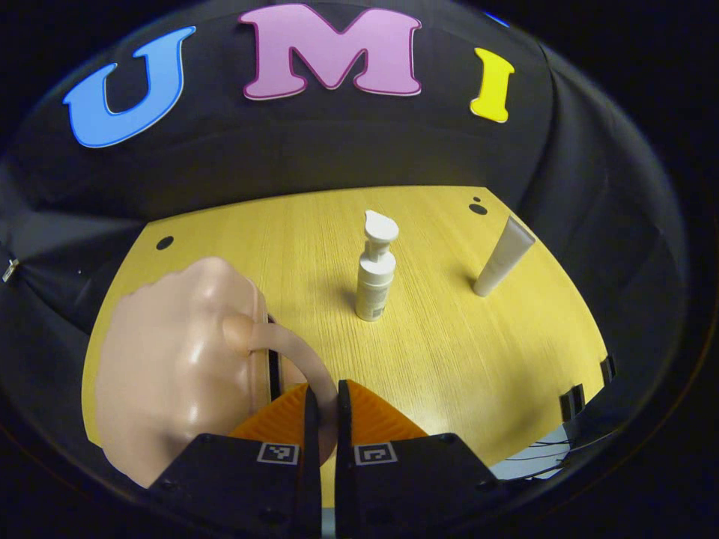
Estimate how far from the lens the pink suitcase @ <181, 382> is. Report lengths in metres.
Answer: 0.085 m
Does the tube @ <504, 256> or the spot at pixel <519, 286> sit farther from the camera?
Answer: the spot at pixel <519, 286>
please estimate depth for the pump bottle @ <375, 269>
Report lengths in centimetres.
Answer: 28.0 cm
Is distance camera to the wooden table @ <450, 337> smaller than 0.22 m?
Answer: no
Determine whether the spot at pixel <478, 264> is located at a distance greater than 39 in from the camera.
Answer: no
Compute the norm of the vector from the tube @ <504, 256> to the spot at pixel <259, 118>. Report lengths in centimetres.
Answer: 53.7 cm
